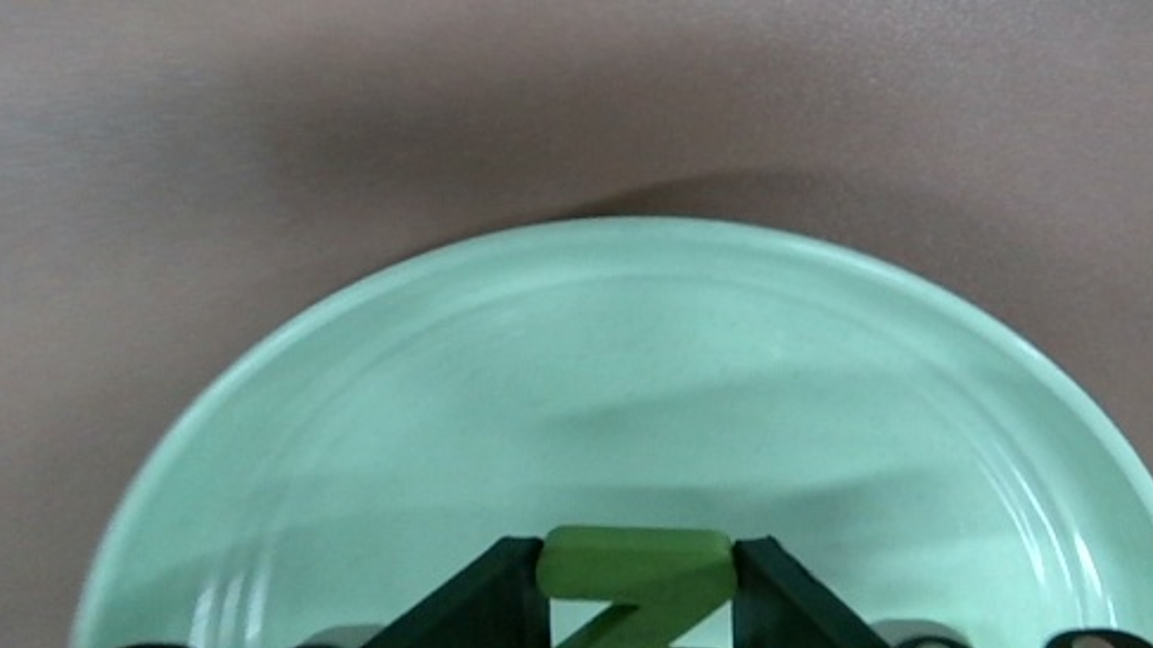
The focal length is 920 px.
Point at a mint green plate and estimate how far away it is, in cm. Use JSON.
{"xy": [734, 380], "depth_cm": 17.0}
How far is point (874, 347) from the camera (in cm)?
16.4
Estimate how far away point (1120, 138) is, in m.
0.164
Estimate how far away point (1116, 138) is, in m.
0.164
